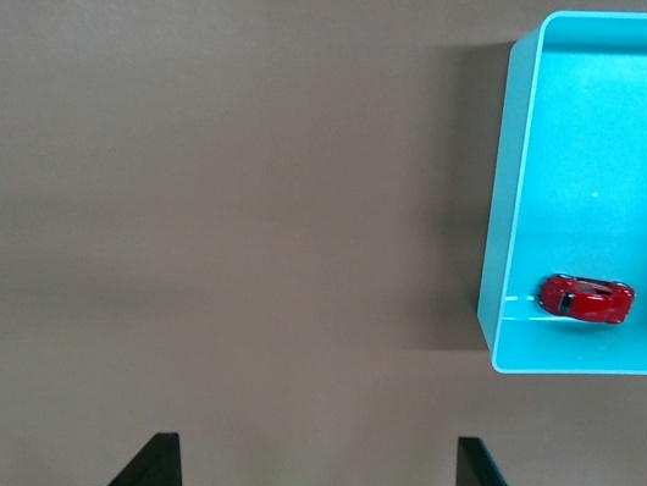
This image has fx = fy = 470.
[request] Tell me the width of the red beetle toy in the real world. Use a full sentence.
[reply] The estimated width of the red beetle toy is 4.7 cm.
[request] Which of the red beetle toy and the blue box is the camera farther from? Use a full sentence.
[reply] Of the pair the red beetle toy and the blue box, the one farther out is the red beetle toy.
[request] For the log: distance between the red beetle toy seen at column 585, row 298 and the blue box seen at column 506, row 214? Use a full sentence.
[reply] Going straight from the red beetle toy to the blue box covers 15.0 cm.
